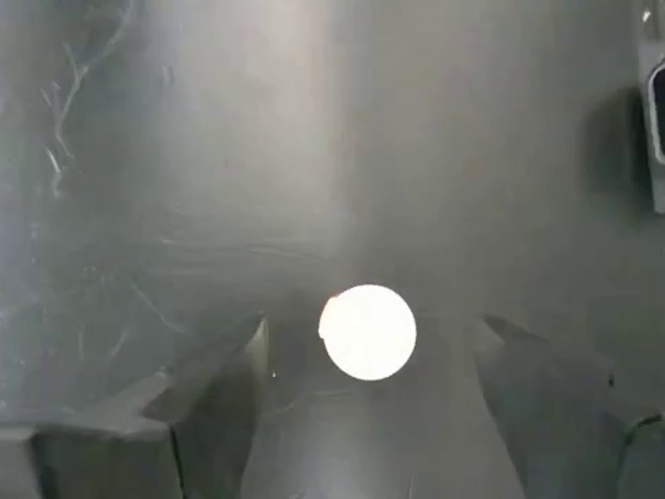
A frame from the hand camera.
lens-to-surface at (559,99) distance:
9 in
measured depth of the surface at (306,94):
8 in
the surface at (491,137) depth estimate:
8 in
